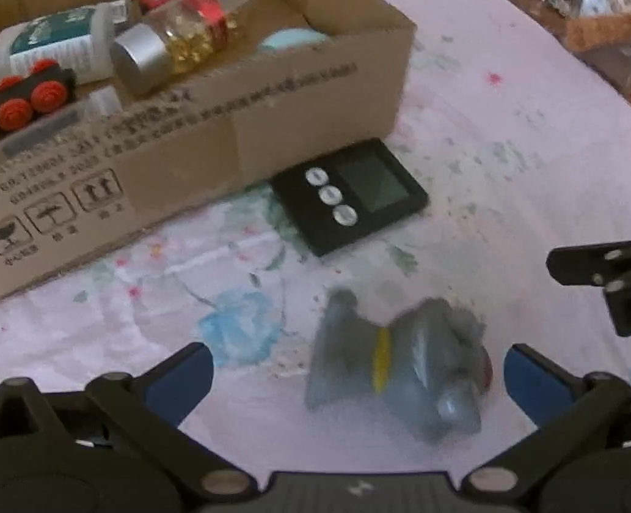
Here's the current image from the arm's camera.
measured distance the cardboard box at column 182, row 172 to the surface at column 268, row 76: 6 cm
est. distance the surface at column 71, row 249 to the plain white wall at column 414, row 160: no plain white wall in view
